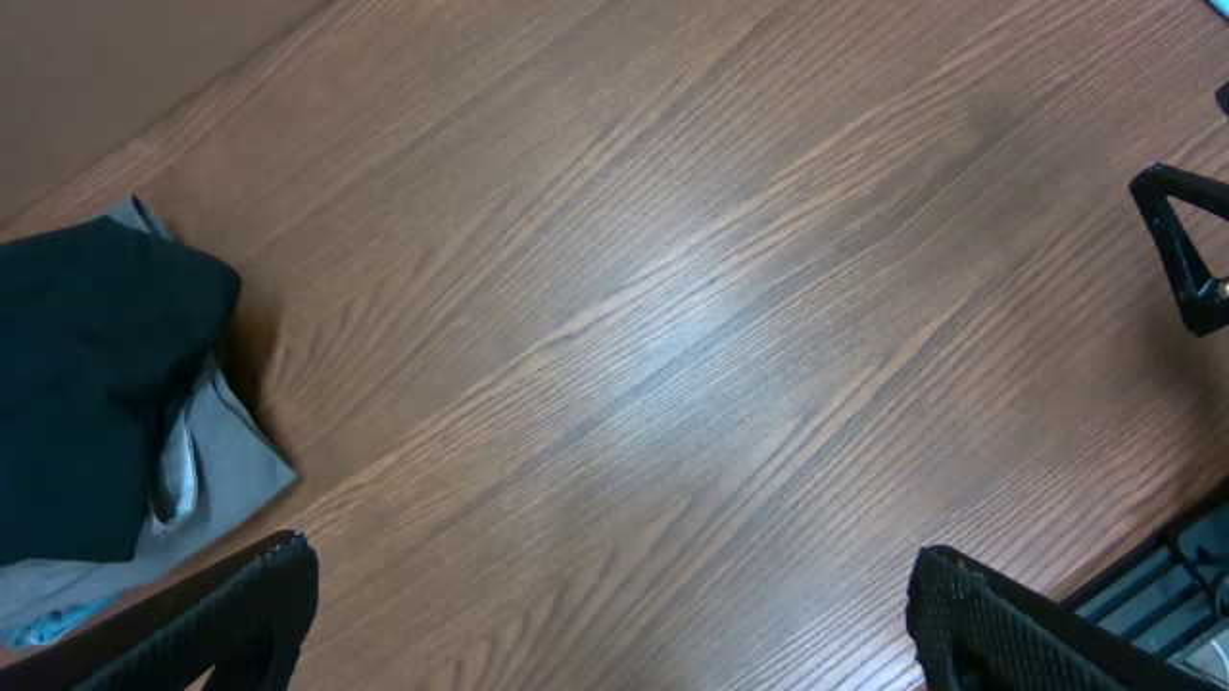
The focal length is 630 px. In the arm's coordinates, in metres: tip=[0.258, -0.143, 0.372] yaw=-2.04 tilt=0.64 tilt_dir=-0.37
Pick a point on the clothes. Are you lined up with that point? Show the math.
Clothes: at (87, 384)
Going straight down, the gripper lands at: (651, 484)
Gap right in the picture ≈ -0.338 m
Gap up in the picture ≈ 0.058 m
Picture right, in the arm's axes = (cos(yaw), sin(yaw)) = (cos(-2.04), sin(-2.04)) = (-0.452, -0.892)
Picture up, in the arm's axes = (-sin(yaw), cos(yaw)) = (0.892, -0.452)
Move = gap right × picture right + gap up × picture up = -0.338 × (-0.452, -0.892) + 0.058 × (0.892, -0.452) = (0.205, 0.275) m
Goal = tip + move = (0.258, -0.143) + (0.205, 0.275) = (0.463, 0.132) m
Length of the move = √(0.205² + 0.275²) = 0.343 m
Lined up (within 0.02 m)? 0.343 ≥ 0.02, so no
